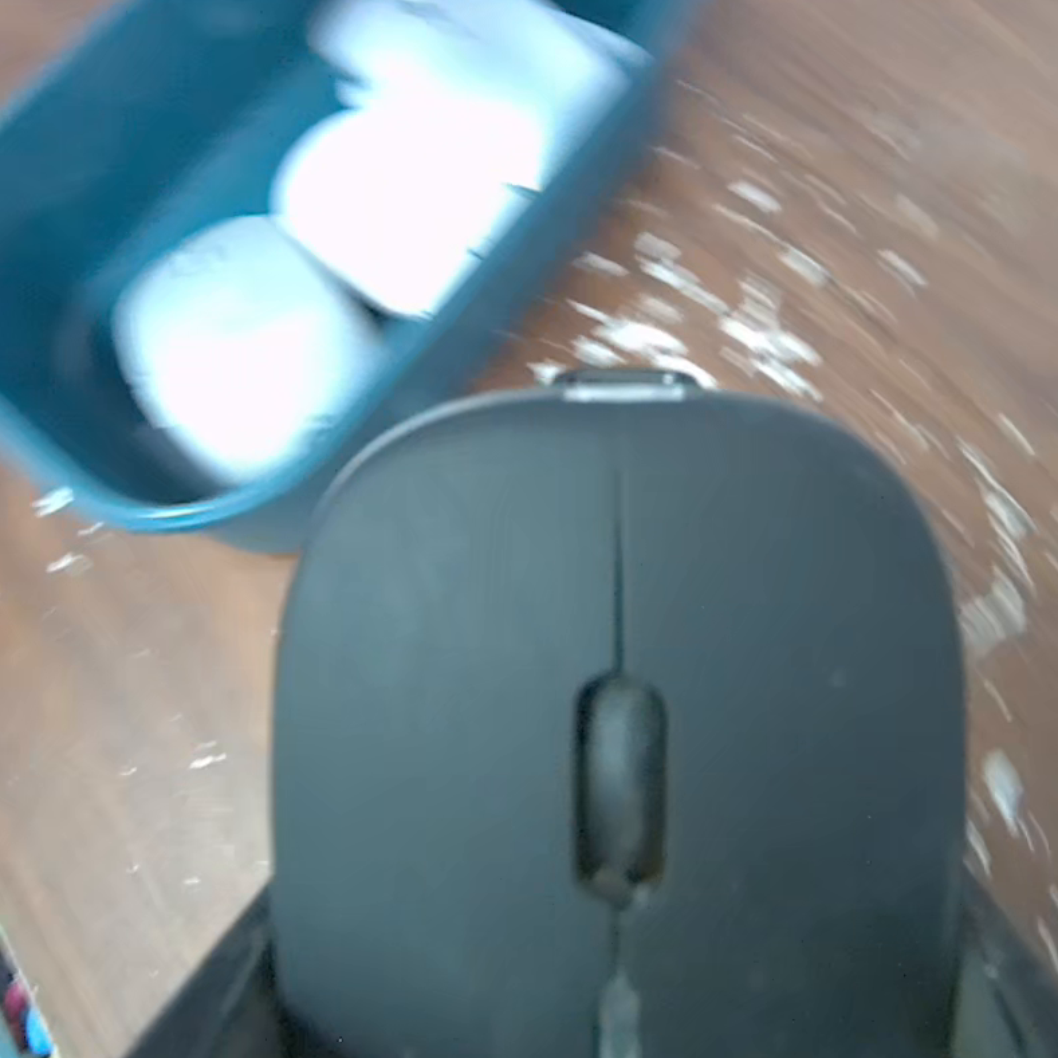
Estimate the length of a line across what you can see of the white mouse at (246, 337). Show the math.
Real size ≈ 6.4 cm
Edges: (159, 425), (318, 266)
Size in the image = sqrt((318 - 159)^2 + (425 - 266)^2) = 225 px
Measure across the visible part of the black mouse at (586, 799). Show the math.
Real size ≈ 5.3 cm
Edges: (272, 799), (962, 799)
Size in the image = 962 - 272 = 690 px
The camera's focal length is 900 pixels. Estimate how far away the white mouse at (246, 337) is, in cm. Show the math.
Distance from the camera = focal length * real size / size in the image = 900 * 6.4 / 225 = 25.6 cm
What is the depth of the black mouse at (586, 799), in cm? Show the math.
Distance from the camera = focal length * real size / size in the image = 900 * 5.3 / 690 = 6.9 cm
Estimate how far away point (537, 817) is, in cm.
6.7
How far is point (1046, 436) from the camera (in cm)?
27.7
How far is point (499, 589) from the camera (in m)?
0.068
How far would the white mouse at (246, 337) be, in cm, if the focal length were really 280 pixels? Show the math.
Distance from the camera = focal length * real size / size in the image = 280 * 6.4 / 225 = 8.0 cm
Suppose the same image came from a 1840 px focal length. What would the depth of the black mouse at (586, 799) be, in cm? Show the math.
Distance from the camera = focal length * real size / size in the image = 1840 * 5.3 / 690 = 14.1 cm
